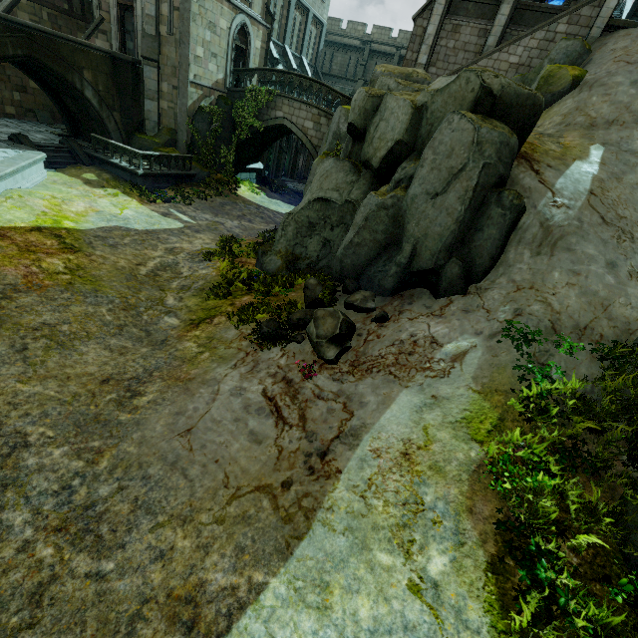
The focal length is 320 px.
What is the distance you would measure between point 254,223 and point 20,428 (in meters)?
15.4

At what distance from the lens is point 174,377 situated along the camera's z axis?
7.13 meters

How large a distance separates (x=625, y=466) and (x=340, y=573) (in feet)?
14.9

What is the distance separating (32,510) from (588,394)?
893 centimetres

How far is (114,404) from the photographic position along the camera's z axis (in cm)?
634

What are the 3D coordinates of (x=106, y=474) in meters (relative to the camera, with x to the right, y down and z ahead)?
(-3.52, 2.56, 5.27)

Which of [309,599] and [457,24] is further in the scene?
[457,24]

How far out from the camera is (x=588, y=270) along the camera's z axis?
6.82 metres

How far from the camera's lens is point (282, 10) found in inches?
1045

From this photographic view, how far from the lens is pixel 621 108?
1048 centimetres

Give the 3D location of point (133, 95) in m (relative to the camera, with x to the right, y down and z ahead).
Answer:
(-10.95, -13.18, 18.78)

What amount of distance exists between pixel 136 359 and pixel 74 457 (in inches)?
108

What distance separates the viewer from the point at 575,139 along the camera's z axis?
9977 mm

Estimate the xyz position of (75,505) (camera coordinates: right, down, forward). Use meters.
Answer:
(-3.62, 2.78, 4.74)

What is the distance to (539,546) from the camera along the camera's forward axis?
4059 millimetres

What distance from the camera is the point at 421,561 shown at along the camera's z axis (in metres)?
4.16

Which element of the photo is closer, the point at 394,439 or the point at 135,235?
the point at 394,439

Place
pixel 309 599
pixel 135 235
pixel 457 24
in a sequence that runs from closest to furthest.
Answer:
pixel 309 599 < pixel 135 235 < pixel 457 24

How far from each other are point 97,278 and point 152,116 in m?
15.5

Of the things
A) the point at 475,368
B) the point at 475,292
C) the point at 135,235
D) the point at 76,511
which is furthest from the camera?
the point at 135,235

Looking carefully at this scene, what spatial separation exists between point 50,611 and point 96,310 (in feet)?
21.9

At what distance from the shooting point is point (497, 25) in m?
16.7

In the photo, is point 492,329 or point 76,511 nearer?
point 76,511
